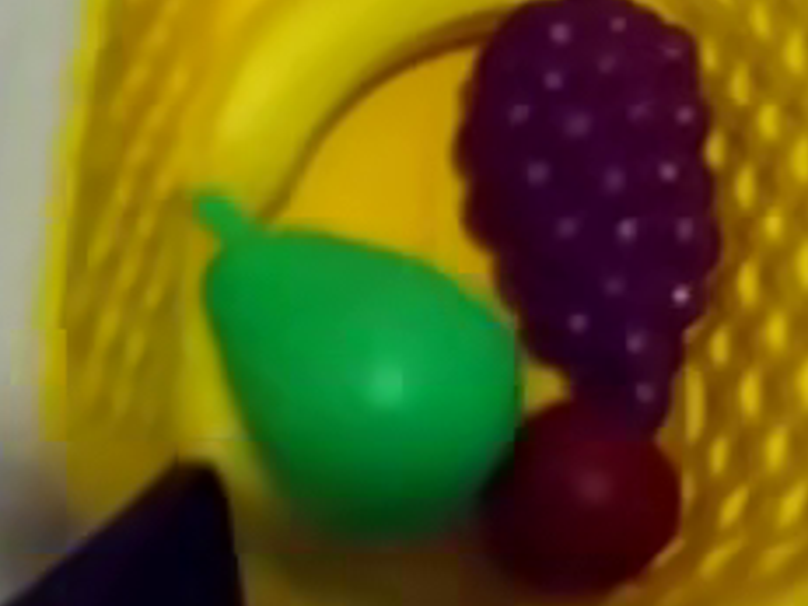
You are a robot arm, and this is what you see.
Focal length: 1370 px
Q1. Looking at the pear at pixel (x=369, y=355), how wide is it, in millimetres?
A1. 62 millimetres.

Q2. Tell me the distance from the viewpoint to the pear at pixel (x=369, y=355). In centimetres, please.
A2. 25.8 centimetres.

